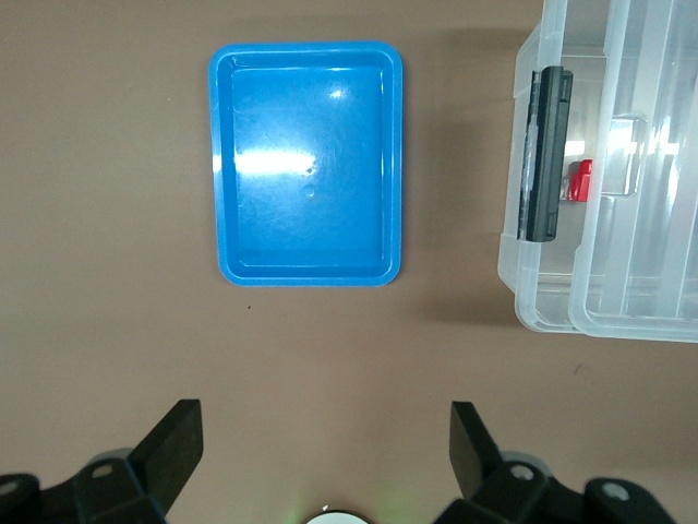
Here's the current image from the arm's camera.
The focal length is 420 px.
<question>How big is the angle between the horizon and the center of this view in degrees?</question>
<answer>Roughly 80°.</answer>
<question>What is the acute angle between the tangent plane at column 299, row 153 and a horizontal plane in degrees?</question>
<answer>Roughly 0°.</answer>
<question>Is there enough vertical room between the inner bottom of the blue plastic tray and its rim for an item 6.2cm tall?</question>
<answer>No.</answer>
